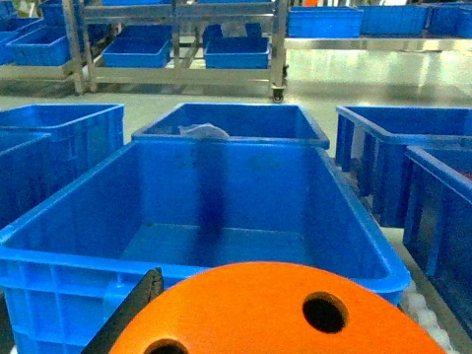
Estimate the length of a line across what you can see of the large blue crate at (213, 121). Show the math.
True span ≈ 34.3 cm
Edges: (156, 119), (319, 127)
Apparent span = sqrt((319 - 156)^2 + (127 - 119)^2) = 163 px
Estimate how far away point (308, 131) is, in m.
0.816
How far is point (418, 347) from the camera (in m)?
0.067
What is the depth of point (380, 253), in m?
0.306
